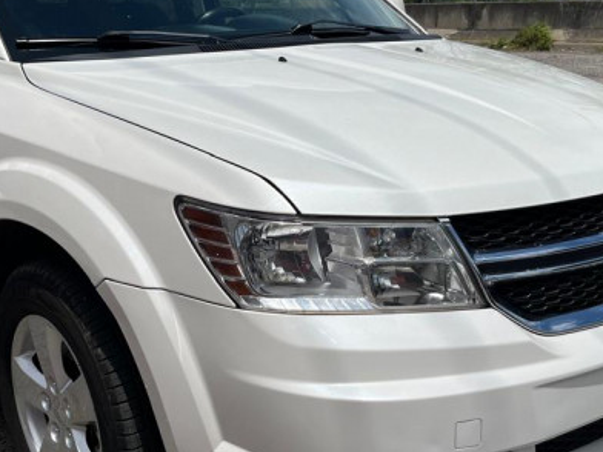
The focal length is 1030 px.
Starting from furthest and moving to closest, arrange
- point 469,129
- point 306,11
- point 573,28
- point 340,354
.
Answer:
point 573,28 → point 306,11 → point 469,129 → point 340,354

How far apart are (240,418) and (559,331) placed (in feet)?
2.29

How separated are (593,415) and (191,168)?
1.02m

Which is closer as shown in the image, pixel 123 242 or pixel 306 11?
pixel 123 242

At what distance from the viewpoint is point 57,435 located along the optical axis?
267 centimetres

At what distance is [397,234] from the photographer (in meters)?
2.12

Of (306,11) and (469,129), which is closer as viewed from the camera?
(469,129)

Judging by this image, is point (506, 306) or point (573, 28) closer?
point (506, 306)

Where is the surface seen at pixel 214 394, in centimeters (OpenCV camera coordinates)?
(-18, 35, 214)

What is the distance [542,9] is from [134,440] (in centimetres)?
1767

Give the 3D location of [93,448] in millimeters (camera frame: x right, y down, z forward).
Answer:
(-527, 562, 2573)

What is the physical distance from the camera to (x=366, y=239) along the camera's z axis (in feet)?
6.90

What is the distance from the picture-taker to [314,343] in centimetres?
202

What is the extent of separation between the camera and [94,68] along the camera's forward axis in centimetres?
279

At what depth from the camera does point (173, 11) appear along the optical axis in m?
3.34

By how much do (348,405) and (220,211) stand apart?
1.55 ft

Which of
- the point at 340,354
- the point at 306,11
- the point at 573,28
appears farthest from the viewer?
the point at 573,28

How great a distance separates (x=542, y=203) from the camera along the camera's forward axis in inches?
87.2

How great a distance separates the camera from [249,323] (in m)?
2.06

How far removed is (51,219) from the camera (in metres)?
2.45

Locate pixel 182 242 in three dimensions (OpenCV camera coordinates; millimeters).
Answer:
(-251, 34, 2160)

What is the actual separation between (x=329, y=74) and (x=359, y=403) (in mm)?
1150

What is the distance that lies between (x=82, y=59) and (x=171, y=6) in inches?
22.8
